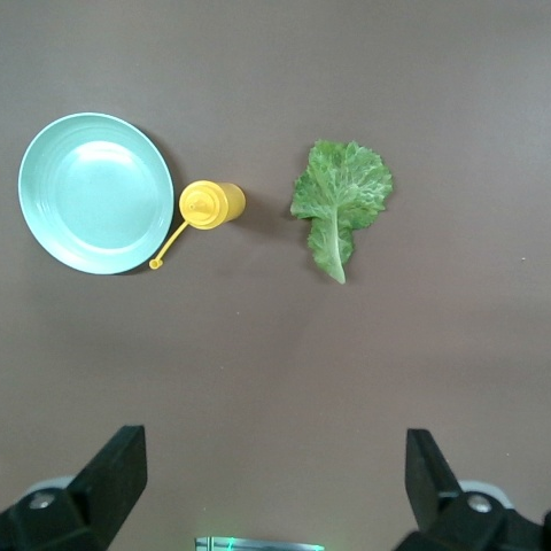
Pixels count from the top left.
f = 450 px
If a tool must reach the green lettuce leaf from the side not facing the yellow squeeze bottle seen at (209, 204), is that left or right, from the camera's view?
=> right
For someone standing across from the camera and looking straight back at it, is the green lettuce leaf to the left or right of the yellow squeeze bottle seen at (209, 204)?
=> left
